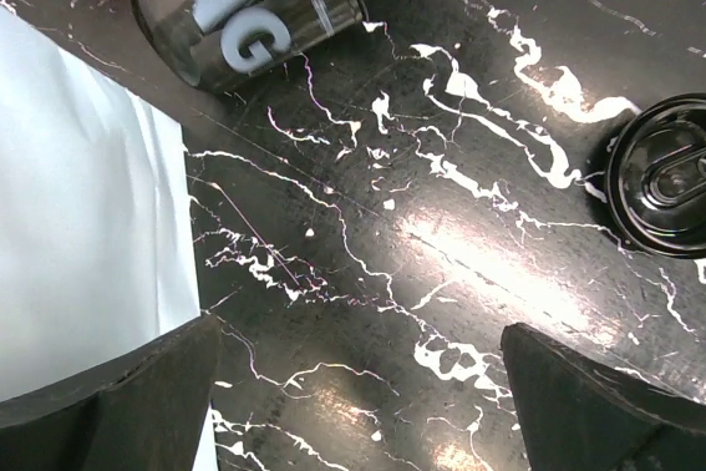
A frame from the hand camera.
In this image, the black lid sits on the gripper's right.
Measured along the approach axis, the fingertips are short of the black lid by 14 cm.
